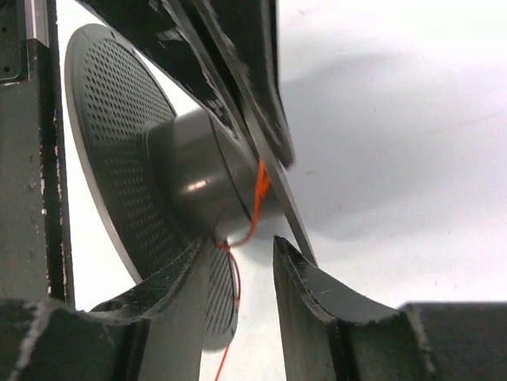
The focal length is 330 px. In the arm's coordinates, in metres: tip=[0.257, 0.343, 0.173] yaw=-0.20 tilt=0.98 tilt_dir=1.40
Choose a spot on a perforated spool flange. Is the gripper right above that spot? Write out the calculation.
Perforated spool flange: at (116, 99)
Going straight down, the gripper lands at: (253, 239)
Offset right in the image ≈ -0.063 m
Offset up in the image ≈ 0.073 m
Image right, in the arm's axes = (cos(yaw), sin(yaw)) = (cos(-0.20), sin(-0.20)) = (0.980, -0.199)
Image up, in the arm's axes = (-sin(yaw), cos(yaw)) = (0.199, 0.980)
Move = offset right × image right + offset up × image up = -0.063 × (0.980, -0.199) + 0.073 × (0.199, 0.980) = (-0.047, 0.084) m
Goal = tip + move = (0.257, 0.343) + (-0.047, 0.084) = (0.210, 0.427) m
Length of the move = √((-0.047)² + 0.084²) = 0.096 m
Lined up (within 0.02 m)? 0.096 ≥ 0.02, so no
